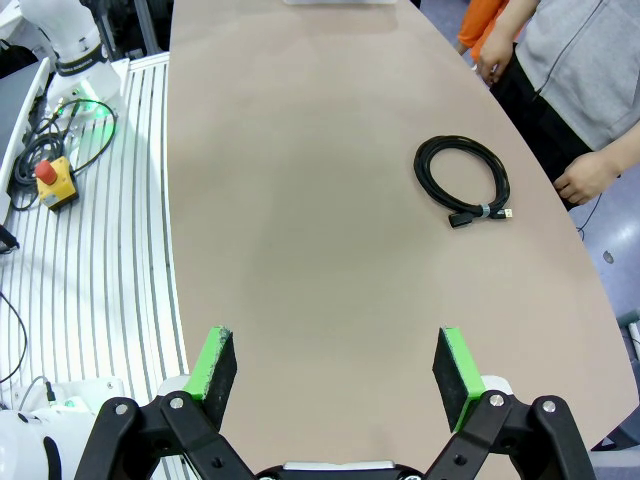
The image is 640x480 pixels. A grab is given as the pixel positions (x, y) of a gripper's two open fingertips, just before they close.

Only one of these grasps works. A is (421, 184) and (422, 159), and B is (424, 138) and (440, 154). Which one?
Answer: B

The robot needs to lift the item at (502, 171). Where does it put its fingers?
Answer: [[416, 198], [442, 178]]

